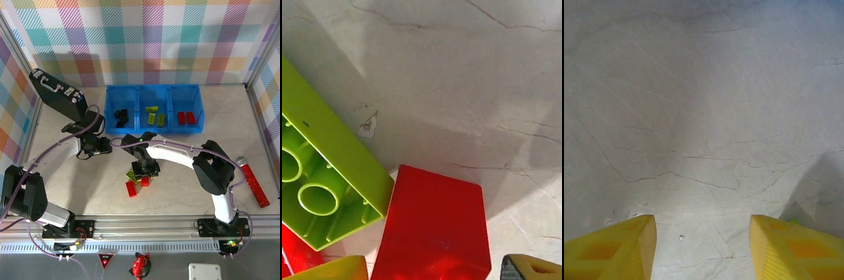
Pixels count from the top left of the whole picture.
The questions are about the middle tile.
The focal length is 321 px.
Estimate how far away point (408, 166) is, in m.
0.117
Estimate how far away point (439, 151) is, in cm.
11.4
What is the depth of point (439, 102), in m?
0.104
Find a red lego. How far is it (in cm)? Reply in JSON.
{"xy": [432, 228], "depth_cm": 9.2}
